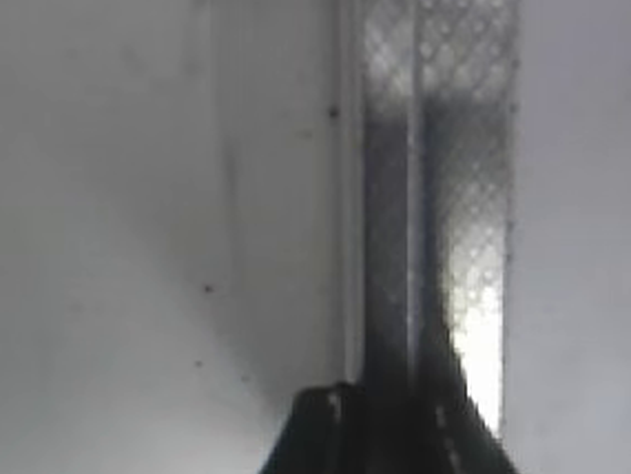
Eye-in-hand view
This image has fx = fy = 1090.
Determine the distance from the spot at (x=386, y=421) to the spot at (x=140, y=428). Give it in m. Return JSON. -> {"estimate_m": 0.027}
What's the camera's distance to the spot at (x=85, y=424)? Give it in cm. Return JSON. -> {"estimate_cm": 11.3}
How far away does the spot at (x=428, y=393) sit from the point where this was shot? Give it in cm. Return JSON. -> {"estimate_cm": 11.4}
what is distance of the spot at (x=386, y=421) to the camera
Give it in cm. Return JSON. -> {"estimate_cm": 12.1}
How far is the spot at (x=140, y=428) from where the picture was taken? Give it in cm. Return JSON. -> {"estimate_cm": 11.3}
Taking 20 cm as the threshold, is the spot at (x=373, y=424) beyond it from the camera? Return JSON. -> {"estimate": false}
